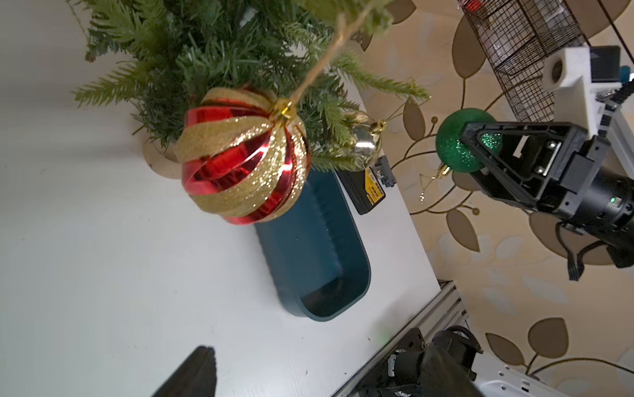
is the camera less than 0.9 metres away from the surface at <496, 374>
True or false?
True.
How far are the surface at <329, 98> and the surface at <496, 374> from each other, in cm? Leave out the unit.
43.7
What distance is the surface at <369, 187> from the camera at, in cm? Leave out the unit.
65.0
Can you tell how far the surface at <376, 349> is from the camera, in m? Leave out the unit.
0.544
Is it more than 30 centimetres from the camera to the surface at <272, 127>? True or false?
False.
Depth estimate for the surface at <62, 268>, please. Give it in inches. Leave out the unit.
12.6
